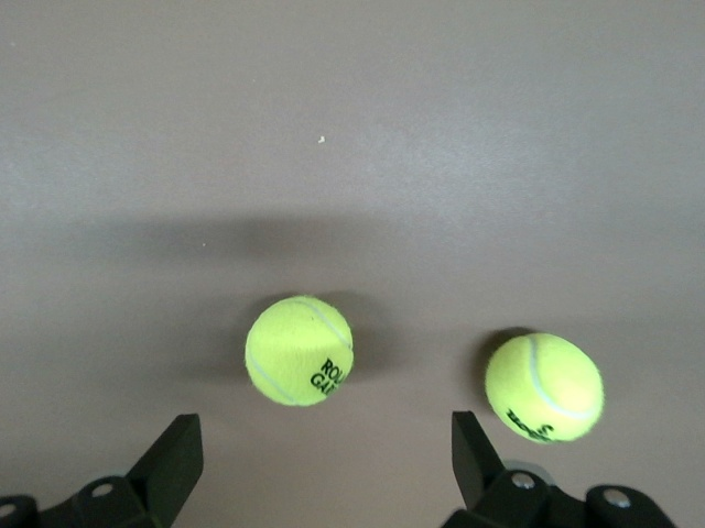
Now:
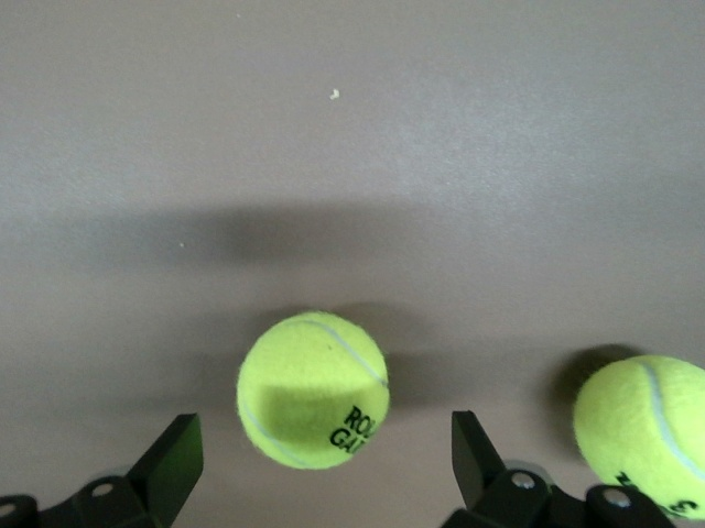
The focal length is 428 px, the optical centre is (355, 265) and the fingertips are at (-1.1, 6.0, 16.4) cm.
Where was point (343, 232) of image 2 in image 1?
[324, 239]
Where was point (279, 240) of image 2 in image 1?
[277, 243]
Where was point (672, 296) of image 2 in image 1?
[558, 292]
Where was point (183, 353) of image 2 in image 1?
[200, 326]
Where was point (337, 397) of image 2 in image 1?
[316, 352]
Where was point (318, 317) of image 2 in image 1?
[305, 299]
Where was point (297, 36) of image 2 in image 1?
[296, 97]
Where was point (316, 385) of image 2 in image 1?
[302, 343]
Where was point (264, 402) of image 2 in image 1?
[266, 354]
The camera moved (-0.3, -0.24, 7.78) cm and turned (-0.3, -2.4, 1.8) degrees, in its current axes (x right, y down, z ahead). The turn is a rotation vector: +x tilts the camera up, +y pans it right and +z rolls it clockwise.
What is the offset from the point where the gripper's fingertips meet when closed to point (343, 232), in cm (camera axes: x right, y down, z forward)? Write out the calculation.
Same point in image 1: (324, 239)
Lens distortion: small
Without the rotation = (324, 239) rotated by (0.3, 2.4, -1.8) degrees = (341, 238)
Parallax in y = 238 - 232 = 6 px, too small to triangulate
Depth by eye: about 21.0 cm
Right of the camera = (x - centre x) * depth / focal length = (343 - 355) * 21.0 / 428 = -0.6 cm
Down from the camera = (y - centre y) * depth / focal length = (232 - 265) * 21.0 / 428 = -1.6 cm
Offset = (right, down, depth) - fingertips = (-0.6, -1.6, 21.0) - (-1.1, 6.0, 16.4) = (0.5, -7.6, 4.6) cm
Between the fingers? no
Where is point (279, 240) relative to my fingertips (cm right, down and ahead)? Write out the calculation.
Same point in image 1: (277, 243)
Lens distortion: small
Without the rotation = (277, 243) rotated by (0.3, 2.4, -1.8) degrees = (295, 243)
Parallax in x = 295 - 279 = 16 px
Pixels from centre = 295 - 355 = -60 px
Depth = (focal length * move right - pixels from centre * move ahead) / parallax = (428 * (-0.3) - (-60) * 7.78) / 16 = (-128.4 - (-466.8)) / 16 = 338.4 / 16 = 21.1 cm
Right of the camera = (x - centre x) * depth / focal length = (279 - 355) * 21.1 / 428 = -3.7 cm
Down from the camera = (y - centre y) * depth / focal length = (240 - 265) * 21.1 / 428 = -1.2 cm
Offset = (right, down, depth) - fingertips = (-3.7, -1.2, 21.1) - (-1.1, 6.0, 16.4) = (-2.6, -7.2, 4.7) cm
Between the fingers? no
